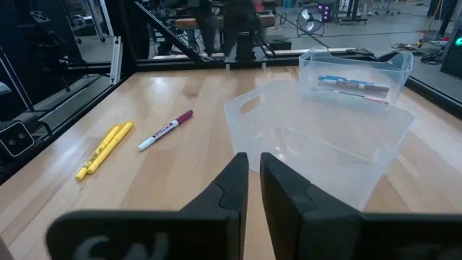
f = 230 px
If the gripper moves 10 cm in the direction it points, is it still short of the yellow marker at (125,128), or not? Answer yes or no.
yes
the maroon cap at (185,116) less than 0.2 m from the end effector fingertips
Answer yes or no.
no
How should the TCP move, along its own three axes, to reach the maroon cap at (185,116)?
10.1 cm left, 8.0 cm down and 33.8 cm forward
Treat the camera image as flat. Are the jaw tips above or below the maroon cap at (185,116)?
below
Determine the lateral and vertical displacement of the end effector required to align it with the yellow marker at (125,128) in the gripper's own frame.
19.9 cm left and 8.9 cm down
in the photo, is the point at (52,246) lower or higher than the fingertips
lower
